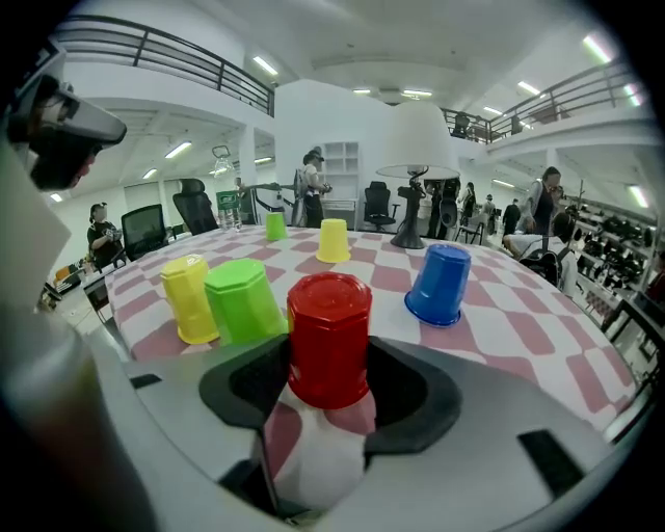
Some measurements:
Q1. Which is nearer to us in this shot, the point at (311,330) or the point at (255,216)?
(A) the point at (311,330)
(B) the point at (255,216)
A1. (A) the point at (311,330)

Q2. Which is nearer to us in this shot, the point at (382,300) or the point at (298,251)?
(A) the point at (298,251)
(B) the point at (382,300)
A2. (B) the point at (382,300)

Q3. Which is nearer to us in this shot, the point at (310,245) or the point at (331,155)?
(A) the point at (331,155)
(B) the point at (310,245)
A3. (B) the point at (310,245)

